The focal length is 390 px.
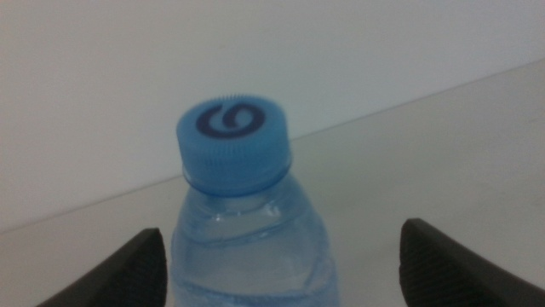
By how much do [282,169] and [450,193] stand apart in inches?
6.02

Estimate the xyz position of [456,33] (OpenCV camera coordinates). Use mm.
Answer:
(201, -131, 425)

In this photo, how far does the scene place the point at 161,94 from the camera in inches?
12.36

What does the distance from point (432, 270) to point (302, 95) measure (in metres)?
0.29

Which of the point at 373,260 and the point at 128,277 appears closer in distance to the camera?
the point at 128,277

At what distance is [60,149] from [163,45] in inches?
4.47

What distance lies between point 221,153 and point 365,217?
0.15 meters

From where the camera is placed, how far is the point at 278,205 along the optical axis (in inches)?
13.58

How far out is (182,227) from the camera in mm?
329

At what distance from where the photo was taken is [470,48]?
1.465 ft

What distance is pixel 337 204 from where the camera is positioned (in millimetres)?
335

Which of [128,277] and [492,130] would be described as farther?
[492,130]

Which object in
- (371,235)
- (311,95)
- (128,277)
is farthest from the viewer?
(311,95)

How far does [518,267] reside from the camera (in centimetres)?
26.4

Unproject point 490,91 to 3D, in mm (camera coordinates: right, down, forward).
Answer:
(273, -77, 487)

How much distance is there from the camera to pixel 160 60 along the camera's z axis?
29.9 centimetres

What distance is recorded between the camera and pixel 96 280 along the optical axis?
86 millimetres
